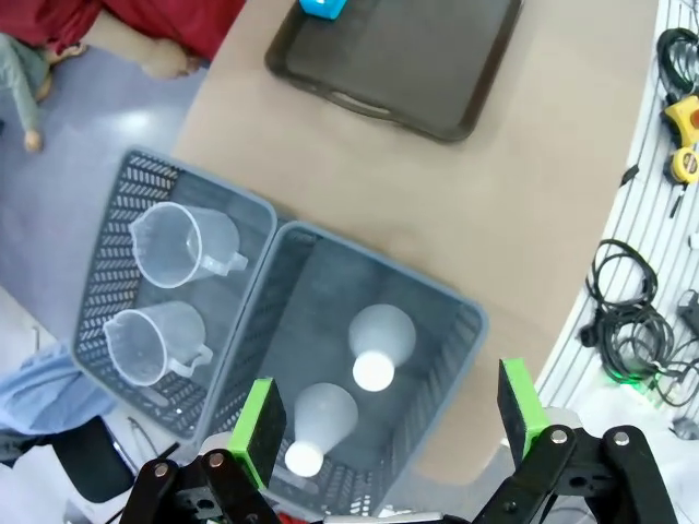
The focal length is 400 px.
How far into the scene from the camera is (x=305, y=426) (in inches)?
16.65

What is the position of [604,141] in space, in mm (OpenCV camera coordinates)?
(341, -172, 440)

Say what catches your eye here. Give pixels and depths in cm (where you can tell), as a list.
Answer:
- dark brown handled tray (414, 55): 46.5 cm
- tan worktop (512, 207): 46.8 cm
- grey mesh basket (454, 326)

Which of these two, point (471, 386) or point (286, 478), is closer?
point (286, 478)

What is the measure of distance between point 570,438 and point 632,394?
2.061 ft

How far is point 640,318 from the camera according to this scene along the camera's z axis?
0.549 meters

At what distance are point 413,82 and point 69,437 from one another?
5.726 feet

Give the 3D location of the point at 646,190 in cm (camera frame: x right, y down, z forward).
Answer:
(52.0, -13.8, 55.6)

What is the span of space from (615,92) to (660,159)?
232mm

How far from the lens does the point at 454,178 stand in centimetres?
47.6

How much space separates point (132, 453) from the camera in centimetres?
171.1

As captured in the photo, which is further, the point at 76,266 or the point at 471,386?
the point at 76,266

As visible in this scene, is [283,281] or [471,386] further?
[471,386]

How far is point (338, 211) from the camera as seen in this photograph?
0.501m

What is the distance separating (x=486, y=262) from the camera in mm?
479

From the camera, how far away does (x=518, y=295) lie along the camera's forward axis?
18.75 inches

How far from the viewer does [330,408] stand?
0.462 m

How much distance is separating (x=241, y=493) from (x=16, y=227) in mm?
2600
